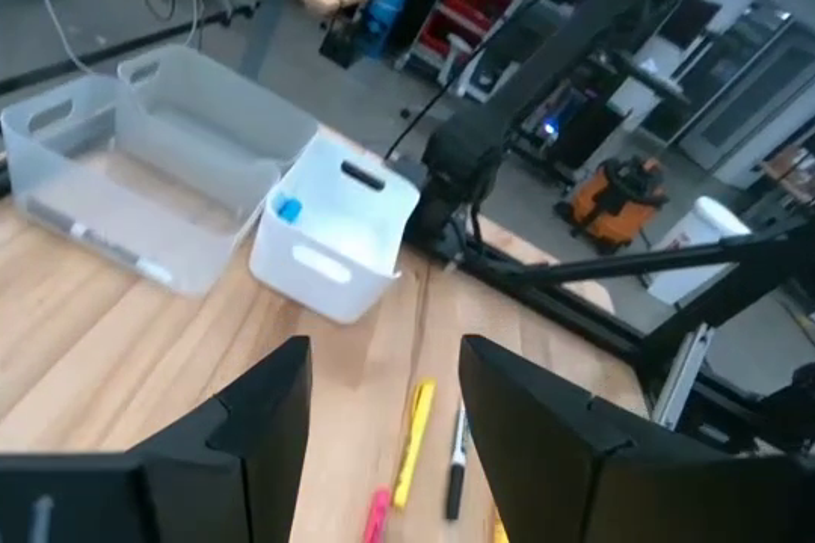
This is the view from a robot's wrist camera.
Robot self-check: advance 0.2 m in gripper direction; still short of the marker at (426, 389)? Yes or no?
Yes.

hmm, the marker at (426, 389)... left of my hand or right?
Right.

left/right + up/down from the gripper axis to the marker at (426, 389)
0.065 m right, 0.201 m down.

